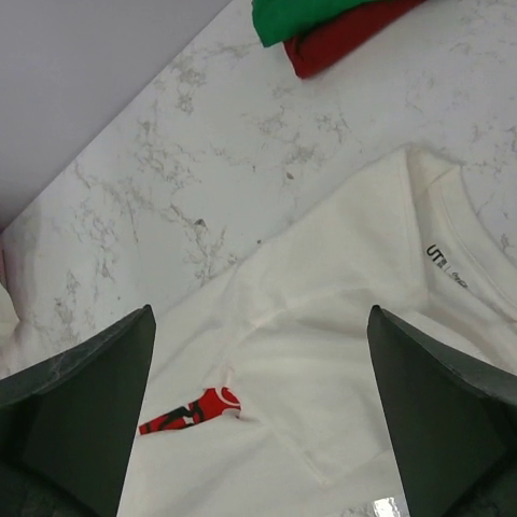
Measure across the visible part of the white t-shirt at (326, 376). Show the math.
Real size ≈ 25.1 cm
Endpoints: (264, 246), (385, 497)
Apparent size = √((385 − 264)² + (497 − 246)²) = 279 px
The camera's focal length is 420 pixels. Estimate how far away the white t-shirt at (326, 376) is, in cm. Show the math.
Distance = focal length × real size / apparent size = 420 × 25.1 / 279 = 37.8 cm
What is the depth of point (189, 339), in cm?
48.2
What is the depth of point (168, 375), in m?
0.485
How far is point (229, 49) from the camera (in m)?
0.598
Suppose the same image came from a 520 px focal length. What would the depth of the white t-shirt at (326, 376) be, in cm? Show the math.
Distance = focal length × real size / apparent size = 520 × 25.1 / 279 = 46.8 cm
